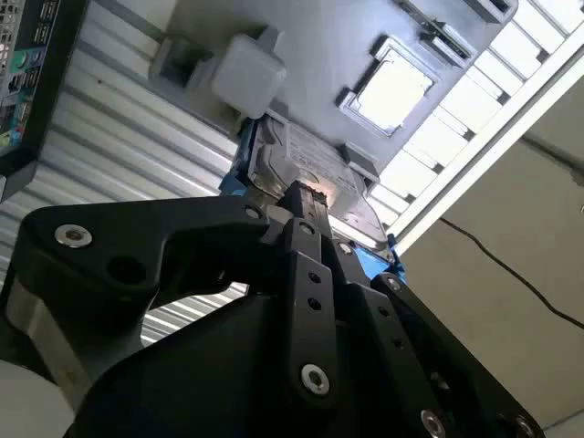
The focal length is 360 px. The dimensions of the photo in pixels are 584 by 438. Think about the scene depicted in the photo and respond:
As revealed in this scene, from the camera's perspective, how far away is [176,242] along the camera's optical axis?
0.085 m

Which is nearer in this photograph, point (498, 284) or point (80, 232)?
point (80, 232)

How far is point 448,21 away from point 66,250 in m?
0.304

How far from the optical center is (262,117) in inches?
10.43

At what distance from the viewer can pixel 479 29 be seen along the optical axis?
27.4cm

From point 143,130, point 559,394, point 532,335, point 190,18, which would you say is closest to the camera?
point 190,18

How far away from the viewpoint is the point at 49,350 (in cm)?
6.5

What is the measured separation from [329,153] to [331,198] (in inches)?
3.49

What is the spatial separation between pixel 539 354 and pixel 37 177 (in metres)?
2.239

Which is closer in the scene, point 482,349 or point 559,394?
point 482,349

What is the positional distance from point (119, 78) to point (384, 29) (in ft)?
0.713

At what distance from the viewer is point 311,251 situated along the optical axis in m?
0.105

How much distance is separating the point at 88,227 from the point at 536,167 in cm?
146.8

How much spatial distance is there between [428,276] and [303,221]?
59.55 inches

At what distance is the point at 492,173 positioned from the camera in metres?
1.241

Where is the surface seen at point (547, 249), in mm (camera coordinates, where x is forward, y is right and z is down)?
(1429, 1019, 109)

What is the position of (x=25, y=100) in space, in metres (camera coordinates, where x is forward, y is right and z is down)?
(0.273, -0.205, -0.093)

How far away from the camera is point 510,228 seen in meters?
1.372

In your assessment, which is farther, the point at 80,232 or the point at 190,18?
the point at 190,18

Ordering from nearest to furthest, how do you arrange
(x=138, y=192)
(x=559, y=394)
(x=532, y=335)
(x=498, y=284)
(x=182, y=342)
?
(x=182, y=342), (x=138, y=192), (x=498, y=284), (x=532, y=335), (x=559, y=394)

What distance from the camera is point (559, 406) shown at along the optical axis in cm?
212.6

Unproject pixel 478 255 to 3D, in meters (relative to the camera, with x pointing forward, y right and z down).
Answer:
(1.445, 0.751, 0.133)

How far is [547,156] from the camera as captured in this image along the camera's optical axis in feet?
1.778
